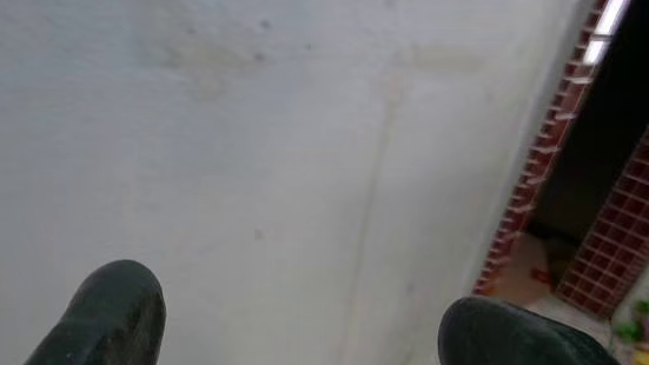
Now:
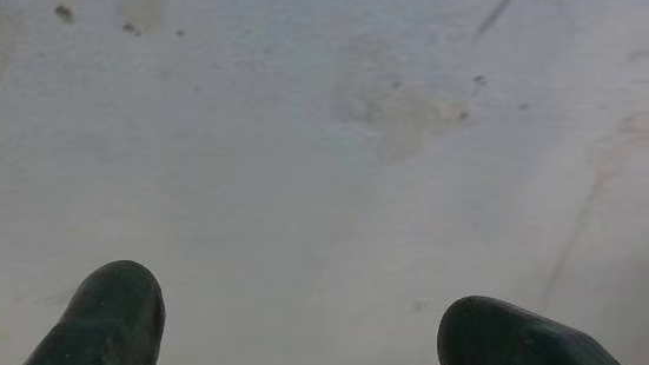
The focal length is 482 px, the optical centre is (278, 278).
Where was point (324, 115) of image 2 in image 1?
[131, 62]
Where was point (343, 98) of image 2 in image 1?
[145, 45]
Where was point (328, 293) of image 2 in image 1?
[171, 229]
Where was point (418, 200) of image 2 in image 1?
[235, 136]
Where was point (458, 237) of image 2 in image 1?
[279, 167]
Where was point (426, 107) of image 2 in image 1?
[224, 51]
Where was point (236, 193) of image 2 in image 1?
[62, 140]
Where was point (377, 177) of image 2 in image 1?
[193, 117]
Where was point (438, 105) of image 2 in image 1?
[234, 49]
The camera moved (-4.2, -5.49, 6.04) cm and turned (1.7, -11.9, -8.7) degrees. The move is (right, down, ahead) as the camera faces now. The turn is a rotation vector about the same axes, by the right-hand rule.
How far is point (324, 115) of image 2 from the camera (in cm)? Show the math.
Same point in image 1: (131, 62)
Lens distortion: small
Corrected for the turn = (131, 62) rotated by (-1.7, 11.9, 8.7) degrees = (267, 74)
Shift in x = 267 - 324 = -57 px
Pixels from centre = 267 - 278 = -11 px
Depth = (focal length × move right - pixels from centre × move ahead) / shift = (482 × (-4.2) - (-11) × 6.04) / (-57) = (-2024.4 - (-66.44)) / (-57) = -1957.96 / (-57) = 34.4 cm
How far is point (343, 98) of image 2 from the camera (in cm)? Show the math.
Same point in image 1: (145, 45)
Lens distortion: small
Corrected for the turn = (145, 45) rotated by (-1.7, 11.9, 8.7) degrees = (283, 59)
Shift in x = 283 - 343 = -60 px
Pixels from centre = 283 - 278 = 5 px
Depth = (focal length × move right - pixels from centre × move ahead) / shift = (482 × (-4.2) - 5 × 6.04) / (-60) = (-2024.4 - 30.2) / (-60) = -2054.6 / (-60) = 34.2 cm
